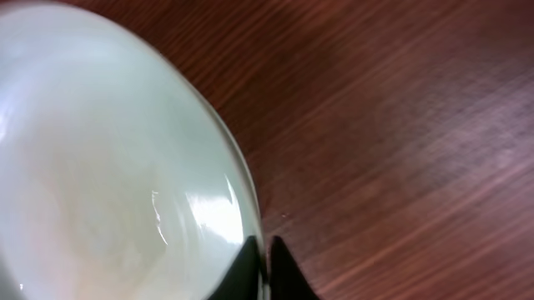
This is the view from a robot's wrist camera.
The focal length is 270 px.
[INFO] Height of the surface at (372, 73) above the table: 0 cm
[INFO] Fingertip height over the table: 5 cm
